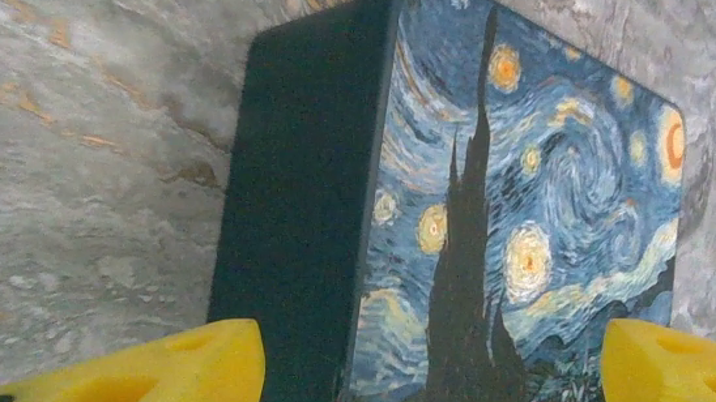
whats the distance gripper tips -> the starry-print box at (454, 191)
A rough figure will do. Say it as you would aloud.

four centimetres

